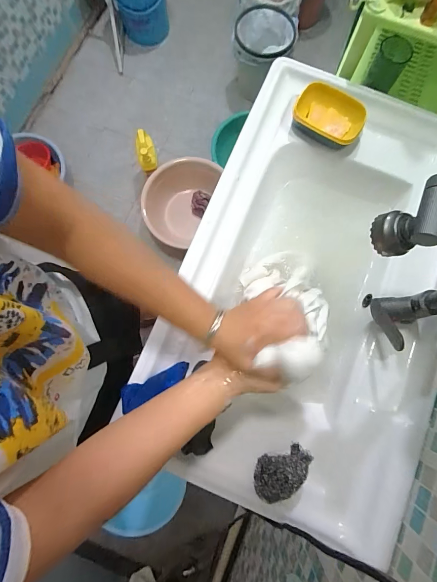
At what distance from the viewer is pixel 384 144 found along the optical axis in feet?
1.931

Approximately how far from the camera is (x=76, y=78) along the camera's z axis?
5.351 feet

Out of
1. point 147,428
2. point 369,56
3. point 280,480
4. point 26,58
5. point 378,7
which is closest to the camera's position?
point 147,428

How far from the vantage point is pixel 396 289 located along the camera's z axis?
0.569 metres

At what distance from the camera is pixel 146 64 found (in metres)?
1.578

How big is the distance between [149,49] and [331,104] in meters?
1.480

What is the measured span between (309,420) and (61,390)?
1.297ft

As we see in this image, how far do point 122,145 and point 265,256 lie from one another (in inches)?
54.06

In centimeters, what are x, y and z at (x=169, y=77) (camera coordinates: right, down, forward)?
(-23.8, -105.8, 154.0)

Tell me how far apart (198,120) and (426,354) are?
1.454 m

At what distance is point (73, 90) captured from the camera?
1637 millimetres

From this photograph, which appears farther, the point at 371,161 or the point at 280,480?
the point at 371,161

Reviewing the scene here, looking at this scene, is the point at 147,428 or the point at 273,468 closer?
the point at 147,428

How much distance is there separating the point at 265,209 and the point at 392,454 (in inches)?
19.03

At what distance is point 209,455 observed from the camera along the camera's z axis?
0.502 metres

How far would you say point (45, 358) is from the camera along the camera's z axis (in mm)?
346

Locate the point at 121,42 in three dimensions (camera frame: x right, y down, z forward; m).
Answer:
(-0.487, -1.262, 1.582)

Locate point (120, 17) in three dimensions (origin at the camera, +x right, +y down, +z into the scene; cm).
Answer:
(-47.9, -134.5, 153.2)

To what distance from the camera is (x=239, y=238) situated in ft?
2.043

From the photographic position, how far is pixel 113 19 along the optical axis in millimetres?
1560

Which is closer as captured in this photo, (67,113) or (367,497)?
(367,497)

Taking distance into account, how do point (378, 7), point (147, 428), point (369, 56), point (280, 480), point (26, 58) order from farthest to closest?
point (26, 58), point (369, 56), point (378, 7), point (280, 480), point (147, 428)

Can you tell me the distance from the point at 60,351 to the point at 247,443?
1.099ft
